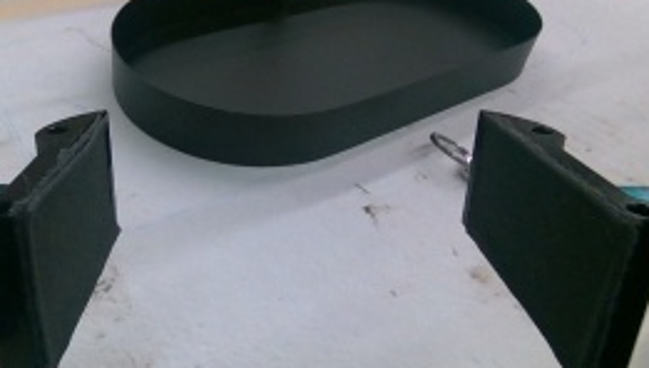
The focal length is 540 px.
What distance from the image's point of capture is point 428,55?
14.74 inches

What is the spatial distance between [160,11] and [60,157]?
272 mm

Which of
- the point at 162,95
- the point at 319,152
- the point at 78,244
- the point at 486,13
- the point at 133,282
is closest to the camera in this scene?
the point at 78,244

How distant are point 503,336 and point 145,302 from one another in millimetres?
130

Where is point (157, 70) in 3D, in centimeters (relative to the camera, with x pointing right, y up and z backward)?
(-9.7, 6.6, -30.1)

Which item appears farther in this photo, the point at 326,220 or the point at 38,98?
the point at 38,98

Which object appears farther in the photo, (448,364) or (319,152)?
(319,152)

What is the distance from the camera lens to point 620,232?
76 mm

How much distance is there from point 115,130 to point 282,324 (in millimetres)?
131

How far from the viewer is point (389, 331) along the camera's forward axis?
203mm

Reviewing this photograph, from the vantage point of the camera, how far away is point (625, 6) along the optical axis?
1.683 feet

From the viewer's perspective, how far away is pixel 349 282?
216 mm

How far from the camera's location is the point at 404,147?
28.8 centimetres

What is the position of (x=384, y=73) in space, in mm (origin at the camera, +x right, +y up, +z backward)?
(37, 70, -346)

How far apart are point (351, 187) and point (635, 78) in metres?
0.254

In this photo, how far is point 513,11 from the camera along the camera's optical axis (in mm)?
402

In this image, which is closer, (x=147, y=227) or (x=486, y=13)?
(x=147, y=227)

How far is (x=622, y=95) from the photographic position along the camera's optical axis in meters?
0.375

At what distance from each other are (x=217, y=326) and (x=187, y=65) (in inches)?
6.97

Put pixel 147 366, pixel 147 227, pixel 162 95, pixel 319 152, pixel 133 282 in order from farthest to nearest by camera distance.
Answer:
pixel 319 152
pixel 162 95
pixel 147 227
pixel 133 282
pixel 147 366

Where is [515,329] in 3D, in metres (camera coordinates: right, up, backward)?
(0.069, -0.053, -0.216)

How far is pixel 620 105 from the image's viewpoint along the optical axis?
1.197ft

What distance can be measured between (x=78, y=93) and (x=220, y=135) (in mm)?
94
